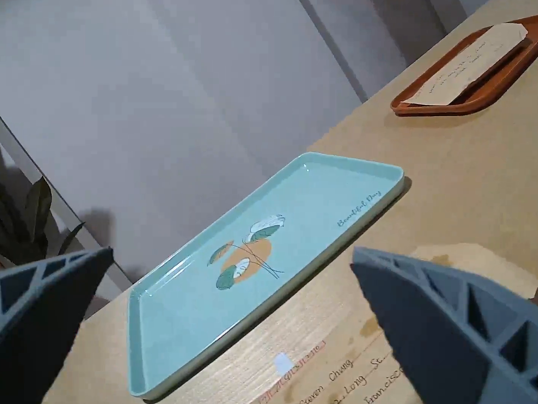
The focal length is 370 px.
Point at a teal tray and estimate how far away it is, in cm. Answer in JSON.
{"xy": [211, 291], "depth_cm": 41.3}
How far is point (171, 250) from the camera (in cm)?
166.2
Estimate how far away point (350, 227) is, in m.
0.343
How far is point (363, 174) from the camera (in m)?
0.433
